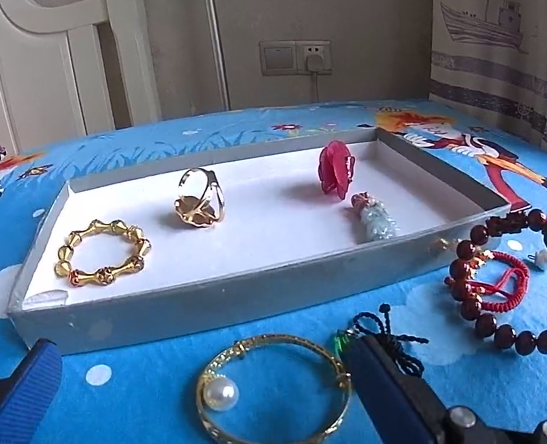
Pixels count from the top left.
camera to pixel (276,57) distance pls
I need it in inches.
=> Estimated at 33.3in.
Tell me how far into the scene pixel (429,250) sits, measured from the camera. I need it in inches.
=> Roughly 7.5in.
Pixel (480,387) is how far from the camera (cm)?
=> Around 13.2cm.
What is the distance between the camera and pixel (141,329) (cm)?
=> Somewhere near 15.6cm.
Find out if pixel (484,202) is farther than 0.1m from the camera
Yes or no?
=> Yes
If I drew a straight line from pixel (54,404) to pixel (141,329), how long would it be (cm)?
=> That's roughly 5.5cm.
